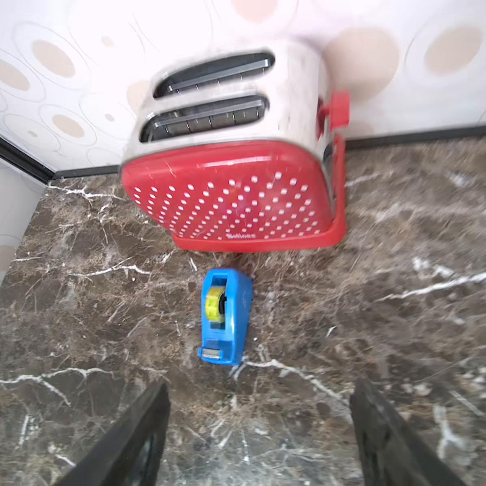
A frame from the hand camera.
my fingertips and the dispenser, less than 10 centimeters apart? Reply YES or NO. NO
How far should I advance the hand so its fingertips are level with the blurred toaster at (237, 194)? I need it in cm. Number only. 21.6
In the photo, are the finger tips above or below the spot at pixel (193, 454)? above
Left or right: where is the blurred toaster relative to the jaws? left
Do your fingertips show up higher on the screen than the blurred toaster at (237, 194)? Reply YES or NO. NO
